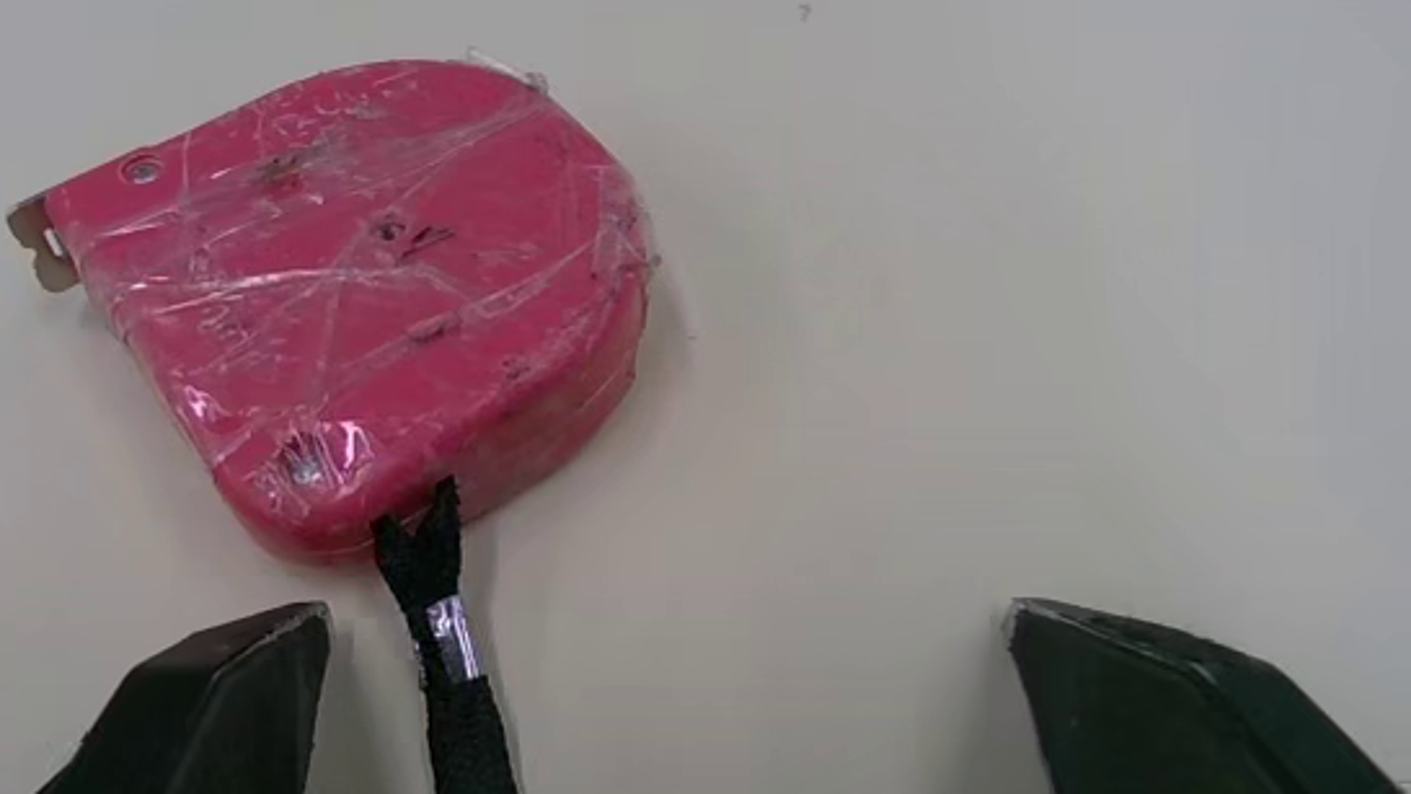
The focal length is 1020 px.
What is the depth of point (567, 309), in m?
0.106
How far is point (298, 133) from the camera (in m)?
0.119
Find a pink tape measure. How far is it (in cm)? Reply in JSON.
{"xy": [373, 278], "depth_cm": 10.9}
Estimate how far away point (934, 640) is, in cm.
10.6
